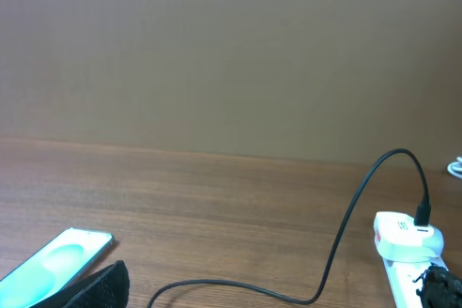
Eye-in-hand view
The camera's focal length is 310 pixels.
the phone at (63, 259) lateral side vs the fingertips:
Left
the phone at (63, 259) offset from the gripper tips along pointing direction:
19.3 centimeters
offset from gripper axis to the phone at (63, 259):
Left: 24.1 centimeters, down: 16.4 centimeters
